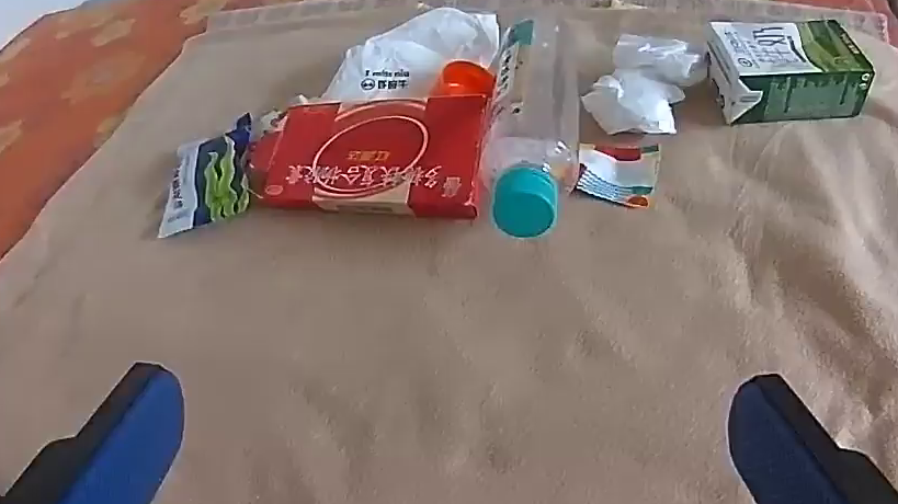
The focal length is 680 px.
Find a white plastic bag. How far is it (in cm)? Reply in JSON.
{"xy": [404, 59], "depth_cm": 48.2}
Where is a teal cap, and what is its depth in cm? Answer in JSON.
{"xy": [526, 197], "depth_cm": 32.9}
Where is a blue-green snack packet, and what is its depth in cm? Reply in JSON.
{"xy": [209, 182], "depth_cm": 43.4}
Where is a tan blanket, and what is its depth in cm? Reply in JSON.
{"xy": [453, 469], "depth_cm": 27.9}
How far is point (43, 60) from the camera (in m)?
0.790
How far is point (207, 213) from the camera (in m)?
0.417
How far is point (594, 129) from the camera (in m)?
0.437
